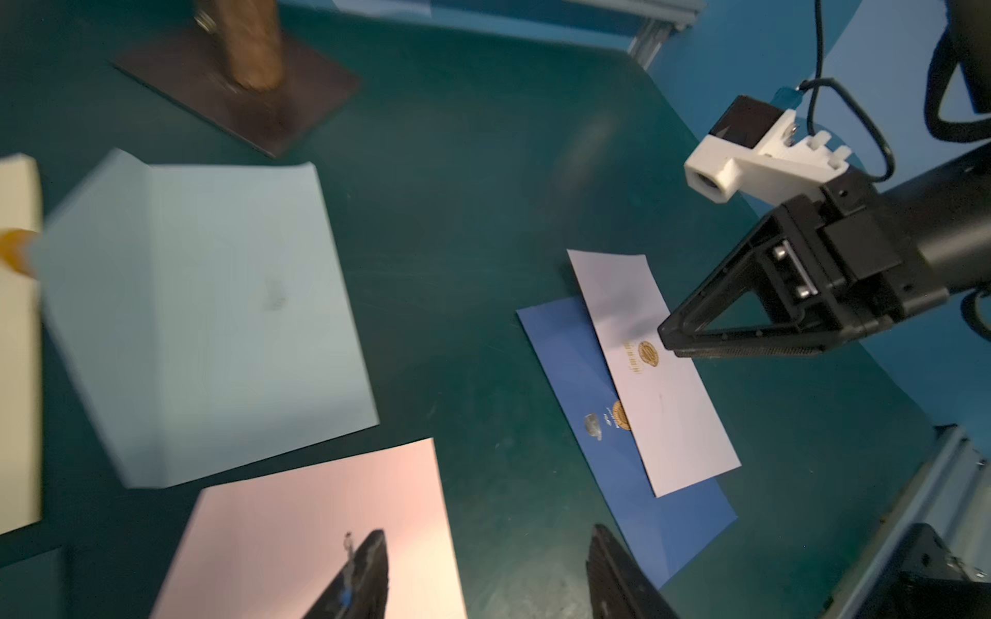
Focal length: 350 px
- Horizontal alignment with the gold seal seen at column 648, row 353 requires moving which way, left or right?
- Right, no doubt.
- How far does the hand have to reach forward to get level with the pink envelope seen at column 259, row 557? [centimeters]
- The pink envelope seen at column 259, row 557: 5.1 cm.
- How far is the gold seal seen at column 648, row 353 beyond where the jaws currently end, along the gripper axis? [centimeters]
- Estimated 22.1 cm.
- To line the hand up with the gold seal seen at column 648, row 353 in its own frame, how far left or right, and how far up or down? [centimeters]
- Go 15.0 cm right and 7.2 cm down.
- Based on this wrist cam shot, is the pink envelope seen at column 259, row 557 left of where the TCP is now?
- yes
